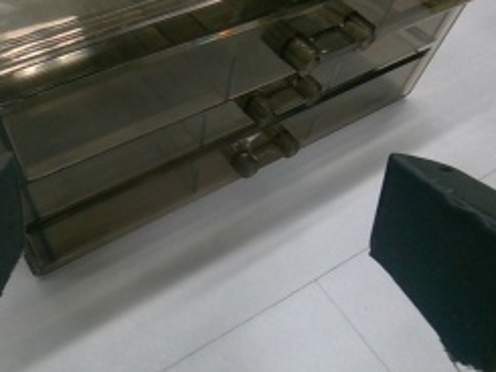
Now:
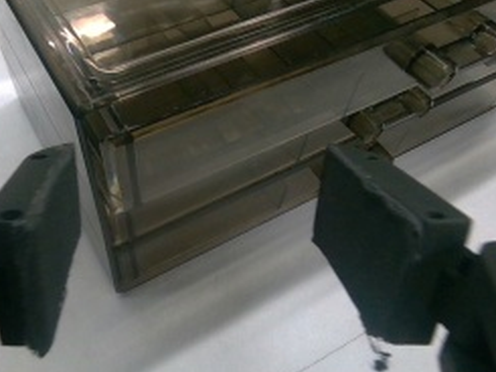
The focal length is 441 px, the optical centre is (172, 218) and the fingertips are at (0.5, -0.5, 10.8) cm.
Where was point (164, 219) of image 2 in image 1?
[68, 202]
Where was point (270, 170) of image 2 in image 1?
[173, 154]
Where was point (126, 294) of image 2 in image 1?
[44, 277]
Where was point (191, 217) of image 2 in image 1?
[98, 200]
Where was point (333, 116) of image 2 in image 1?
[216, 98]
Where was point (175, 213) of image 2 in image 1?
[78, 196]
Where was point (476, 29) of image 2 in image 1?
[344, 19]
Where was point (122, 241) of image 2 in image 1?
[28, 224]
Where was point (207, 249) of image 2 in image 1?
[125, 234]
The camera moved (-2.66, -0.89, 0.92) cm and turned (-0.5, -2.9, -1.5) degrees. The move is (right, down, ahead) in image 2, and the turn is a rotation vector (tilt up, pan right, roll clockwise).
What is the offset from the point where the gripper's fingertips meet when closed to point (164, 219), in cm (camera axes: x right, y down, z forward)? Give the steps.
In image 1: (68, 202)
Lens distortion: small
With the camera's turn undone = (68, 202) rotated by (0.5, 2.9, 1.5) degrees = (92, 196)
Parallax in x = 92 - 164 = -72 px
Pixels from centre = 92 - 172 = -80 px
Depth = (focal length × move right - pixels from centre × move ahead) / parallax = (441 × (-2.66) - (-80) × 0.92) / (-72) = (-1173.06 - (-73.6)) / (-72) = -1099.46 / (-72) = 15.3 cm
Right of the camera = (x - centre x) × depth / focal length = (164 - 172) × 15.3 / 441 = -0.3 cm
Down from the camera = (y - centre y) × depth / focal length = (219 - 218) × 15.3 / 441 = 0.0 cm
Offset = (right, down, depth) - fingertips = (-0.3, 0.0, 15.3) - (0.5, -0.5, 10.8) = (-0.8, 0.5, 4.5) cm
Between the fingers? no
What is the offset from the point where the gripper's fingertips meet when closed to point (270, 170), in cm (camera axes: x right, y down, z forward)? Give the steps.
In image 1: (173, 154)
Lens distortion: small
With the camera's turn undone = (173, 154) rotated by (0.5, 2.9, 1.5) degrees = (197, 150)
Parallax in x = 197 - 270 = -73 px
Pixels from centre = 197 - 172 = 25 px
Depth = (focal length × move right - pixels from centre × move ahead) / parallax = (441 × (-2.66) - 25 × 0.92) / (-73) = (-1173.06 - 23) / (-73) = -1196.06 / (-73) = 16.4 cm
Right of the camera = (x - centre x) × depth / focal length = (270 - 172) × 16.4 / 441 = 3.6 cm
Down from the camera = (y - centre y) × depth / focal length = (170 - 218) × 16.4 / 441 = -1.8 cm
Offset = (right, down, depth) - fingertips = (3.6, -1.8, 16.4) - (0.5, -0.5, 10.8) = (3.1, -1.3, 5.6) cm
Between the fingers? no
